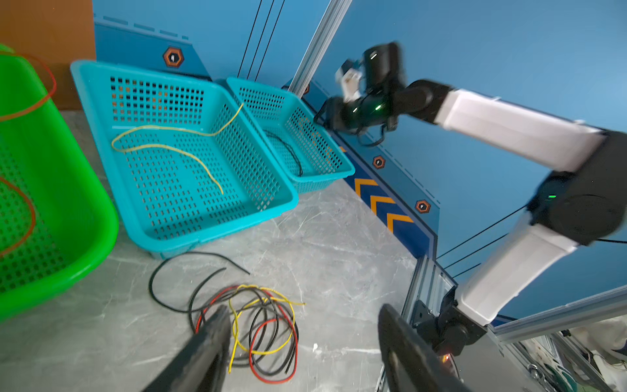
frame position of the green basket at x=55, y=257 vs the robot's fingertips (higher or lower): higher
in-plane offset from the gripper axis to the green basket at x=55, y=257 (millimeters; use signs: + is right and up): (-310, -101)
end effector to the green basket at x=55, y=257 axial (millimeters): 145
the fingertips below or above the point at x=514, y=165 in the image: below
